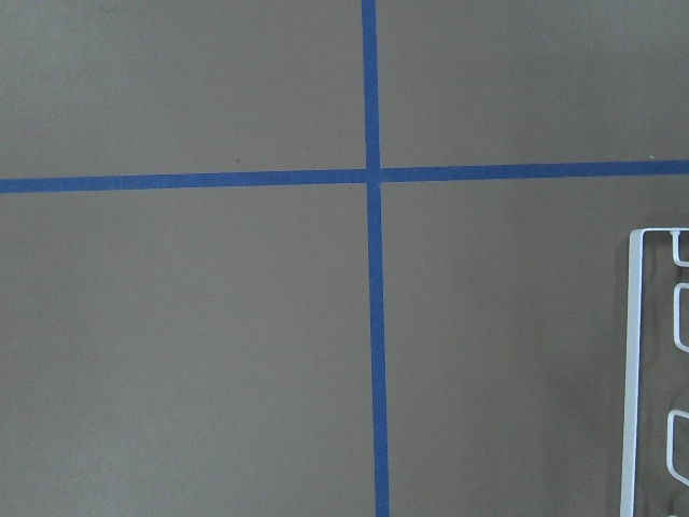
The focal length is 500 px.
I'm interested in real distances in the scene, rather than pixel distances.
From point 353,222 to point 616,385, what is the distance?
0.735 ft

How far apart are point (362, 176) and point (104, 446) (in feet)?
0.915

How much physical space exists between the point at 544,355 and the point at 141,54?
368 millimetres

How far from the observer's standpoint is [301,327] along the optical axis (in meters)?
0.368

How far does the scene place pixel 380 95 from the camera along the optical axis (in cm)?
36.3

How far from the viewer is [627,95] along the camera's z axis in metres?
0.357

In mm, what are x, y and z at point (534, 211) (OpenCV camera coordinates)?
(137, -35, 361)

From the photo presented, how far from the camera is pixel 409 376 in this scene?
1.204 ft

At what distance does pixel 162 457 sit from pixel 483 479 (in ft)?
0.785

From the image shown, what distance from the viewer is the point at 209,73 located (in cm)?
36.6

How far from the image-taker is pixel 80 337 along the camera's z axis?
0.373 meters

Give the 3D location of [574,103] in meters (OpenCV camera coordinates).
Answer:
(0.165, -0.113, 0.359)

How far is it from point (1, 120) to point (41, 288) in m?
0.129

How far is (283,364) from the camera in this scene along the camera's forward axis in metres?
0.369

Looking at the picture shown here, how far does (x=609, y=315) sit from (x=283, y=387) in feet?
0.797

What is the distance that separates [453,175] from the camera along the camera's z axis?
0.363 metres

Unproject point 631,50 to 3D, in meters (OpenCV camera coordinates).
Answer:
(0.206, -0.151, 0.357)

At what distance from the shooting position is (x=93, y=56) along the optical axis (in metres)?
0.368
